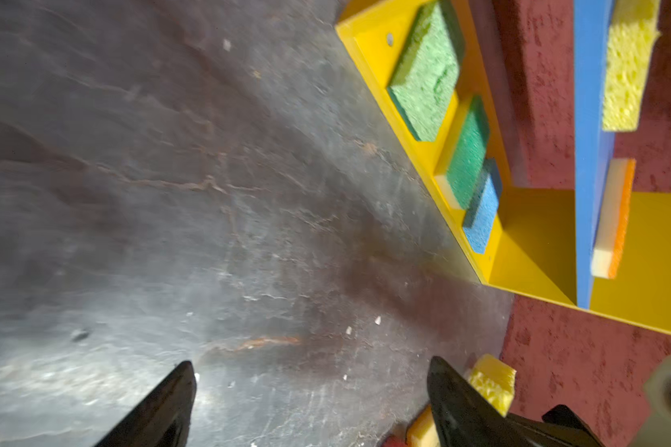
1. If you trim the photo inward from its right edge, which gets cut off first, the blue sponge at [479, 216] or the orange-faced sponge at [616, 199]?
the orange-faced sponge
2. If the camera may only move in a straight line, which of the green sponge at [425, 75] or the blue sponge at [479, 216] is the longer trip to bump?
the blue sponge
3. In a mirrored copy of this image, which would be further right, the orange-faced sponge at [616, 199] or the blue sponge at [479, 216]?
the blue sponge
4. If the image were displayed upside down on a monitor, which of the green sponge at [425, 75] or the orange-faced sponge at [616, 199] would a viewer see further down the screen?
the green sponge
